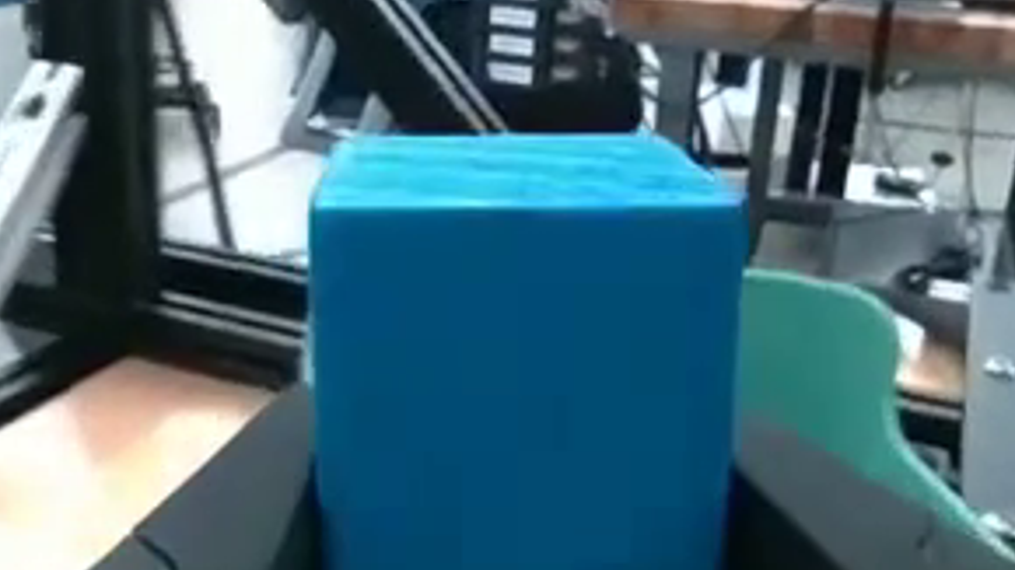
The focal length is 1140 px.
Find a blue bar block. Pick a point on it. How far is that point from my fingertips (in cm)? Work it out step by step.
Where the fingertips would meet: at (511, 424), depth ≈ 10.9 cm
Blue bar block: at (526, 257), depth ≈ 7.8 cm
Forward = object depth − fingertip depth = 7.8 − 10.9 = -3.1 cm
Right of the fingertips ≈ -0.2 cm
Down from the fingertips ≈ -1.7 cm
Distance = √(forward² + right² + down²) = √((-3.1)² + (-0.2)² + (-1.7)²) = 3.5 cm
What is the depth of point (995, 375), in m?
0.36
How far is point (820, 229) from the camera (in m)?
2.50
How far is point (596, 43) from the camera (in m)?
1.70
